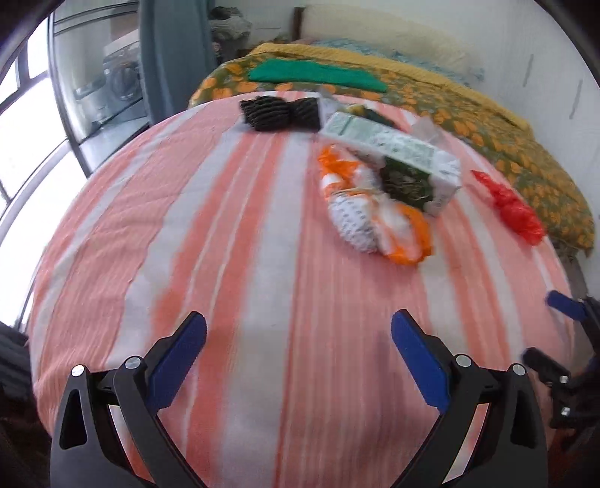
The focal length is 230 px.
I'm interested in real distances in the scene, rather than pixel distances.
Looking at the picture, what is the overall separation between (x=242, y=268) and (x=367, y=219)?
0.082 meters

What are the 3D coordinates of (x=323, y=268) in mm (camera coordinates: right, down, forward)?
(15, 10, 143)

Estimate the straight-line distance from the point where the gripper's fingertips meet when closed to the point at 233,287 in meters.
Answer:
0.041

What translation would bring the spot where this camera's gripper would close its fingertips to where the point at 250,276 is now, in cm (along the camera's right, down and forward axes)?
(-2.9, -2.0, 0.5)

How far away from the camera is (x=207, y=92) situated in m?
0.393

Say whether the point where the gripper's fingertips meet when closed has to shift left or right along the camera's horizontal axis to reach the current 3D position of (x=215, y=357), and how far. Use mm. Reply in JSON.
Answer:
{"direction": "left", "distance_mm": 44}

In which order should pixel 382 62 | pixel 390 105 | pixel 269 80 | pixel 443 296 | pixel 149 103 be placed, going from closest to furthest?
pixel 443 296, pixel 390 105, pixel 269 80, pixel 382 62, pixel 149 103

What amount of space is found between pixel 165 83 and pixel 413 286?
175.1 centimetres

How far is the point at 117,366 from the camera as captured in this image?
9.0 centimetres

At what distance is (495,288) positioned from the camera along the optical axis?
0.138 meters

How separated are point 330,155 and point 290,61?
2.164ft

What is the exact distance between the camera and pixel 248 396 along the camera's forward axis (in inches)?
3.71

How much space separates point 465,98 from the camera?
2.497 ft

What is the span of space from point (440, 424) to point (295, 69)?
2.288 ft

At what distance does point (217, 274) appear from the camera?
13.5 centimetres

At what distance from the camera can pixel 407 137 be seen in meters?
0.158

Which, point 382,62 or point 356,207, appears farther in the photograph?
point 382,62

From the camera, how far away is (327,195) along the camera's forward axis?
0.496 ft

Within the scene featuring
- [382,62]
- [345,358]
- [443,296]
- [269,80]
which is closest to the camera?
[345,358]

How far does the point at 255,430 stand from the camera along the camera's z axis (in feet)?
0.275

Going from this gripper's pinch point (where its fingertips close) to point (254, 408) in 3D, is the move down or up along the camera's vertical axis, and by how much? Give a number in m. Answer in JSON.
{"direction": "down", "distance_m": 0.041}

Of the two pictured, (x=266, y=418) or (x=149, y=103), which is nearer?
(x=266, y=418)

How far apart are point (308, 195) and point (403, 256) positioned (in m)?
0.094

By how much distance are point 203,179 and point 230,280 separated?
0.112 m

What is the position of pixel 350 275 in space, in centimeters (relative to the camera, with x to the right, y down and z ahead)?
(3.2, 1.5, 14.1)

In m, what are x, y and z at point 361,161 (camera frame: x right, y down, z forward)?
(0.048, -0.070, 0.166)
